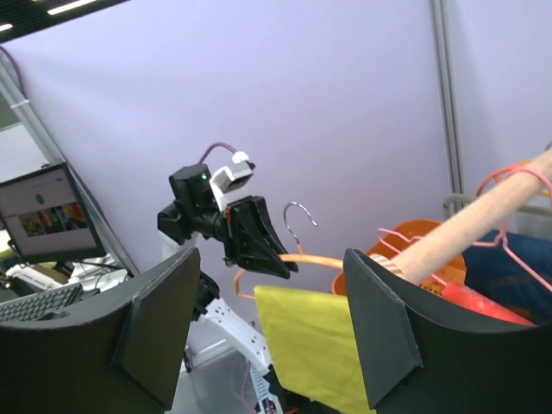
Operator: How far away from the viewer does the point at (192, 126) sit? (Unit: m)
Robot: Approx. 0.822 m.
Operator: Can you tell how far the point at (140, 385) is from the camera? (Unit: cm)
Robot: Approx. 8.4 cm.
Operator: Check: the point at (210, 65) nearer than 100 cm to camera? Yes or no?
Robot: Yes.
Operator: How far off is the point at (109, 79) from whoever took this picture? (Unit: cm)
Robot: Approx. 73.1 cm.
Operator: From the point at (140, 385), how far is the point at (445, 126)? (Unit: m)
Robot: Approx. 1.144 m.
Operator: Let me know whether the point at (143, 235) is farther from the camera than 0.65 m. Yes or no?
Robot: Yes.
